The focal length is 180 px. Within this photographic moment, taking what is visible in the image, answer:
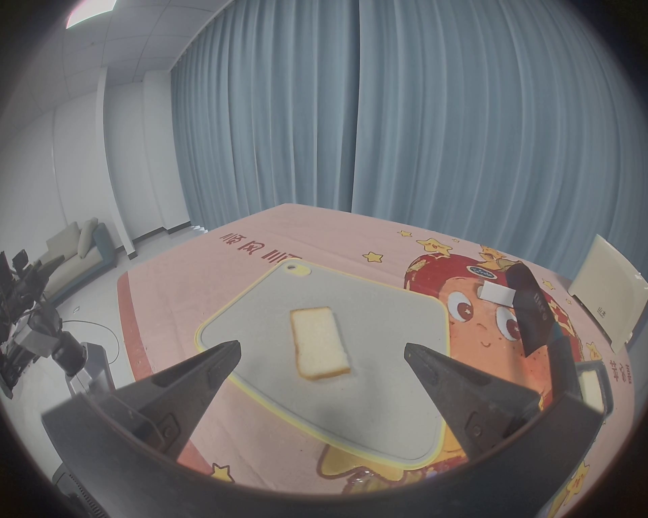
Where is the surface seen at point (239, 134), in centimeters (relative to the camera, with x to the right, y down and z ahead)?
(-72.0, -107.7, 122.2)

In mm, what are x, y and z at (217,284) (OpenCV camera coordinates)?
(-163, 40, 243)

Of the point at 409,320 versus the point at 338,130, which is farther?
the point at 338,130

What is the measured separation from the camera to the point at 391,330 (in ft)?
0.577

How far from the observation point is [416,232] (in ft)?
1.380

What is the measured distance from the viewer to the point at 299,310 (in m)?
0.191

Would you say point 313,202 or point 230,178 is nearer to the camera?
point 313,202

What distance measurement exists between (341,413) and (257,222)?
0.476 metres

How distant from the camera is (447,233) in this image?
0.812 m

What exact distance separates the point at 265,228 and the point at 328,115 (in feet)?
2.813

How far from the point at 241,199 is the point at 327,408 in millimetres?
1814

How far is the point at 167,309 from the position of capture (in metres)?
0.191

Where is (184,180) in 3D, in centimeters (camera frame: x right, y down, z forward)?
(-219.7, -123.9, 217.0)

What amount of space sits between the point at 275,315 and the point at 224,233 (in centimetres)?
31.9

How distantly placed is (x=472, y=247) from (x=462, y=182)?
55.5 cm

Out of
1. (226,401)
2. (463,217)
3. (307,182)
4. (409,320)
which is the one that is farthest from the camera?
(307,182)

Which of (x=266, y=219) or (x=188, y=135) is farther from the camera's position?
(x=188, y=135)

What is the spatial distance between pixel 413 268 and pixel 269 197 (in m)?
1.372

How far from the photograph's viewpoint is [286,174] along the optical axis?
1222 millimetres

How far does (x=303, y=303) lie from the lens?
0.214 m

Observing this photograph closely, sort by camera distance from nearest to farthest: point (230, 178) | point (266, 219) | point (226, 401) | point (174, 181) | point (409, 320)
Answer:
point (226, 401) → point (409, 320) → point (266, 219) → point (230, 178) → point (174, 181)

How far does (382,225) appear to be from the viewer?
45.4 cm

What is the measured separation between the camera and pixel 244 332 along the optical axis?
0.174 meters
